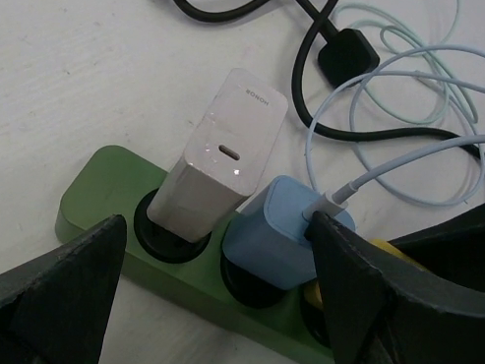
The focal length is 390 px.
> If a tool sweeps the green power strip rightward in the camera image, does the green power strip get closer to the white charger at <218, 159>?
yes
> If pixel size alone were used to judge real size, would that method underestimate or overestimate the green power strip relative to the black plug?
overestimate
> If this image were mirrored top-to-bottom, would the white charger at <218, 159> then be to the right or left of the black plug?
left
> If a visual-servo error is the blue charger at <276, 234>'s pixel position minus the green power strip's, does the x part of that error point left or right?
right
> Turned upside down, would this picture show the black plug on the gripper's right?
no
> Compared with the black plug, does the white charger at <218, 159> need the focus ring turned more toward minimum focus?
yes
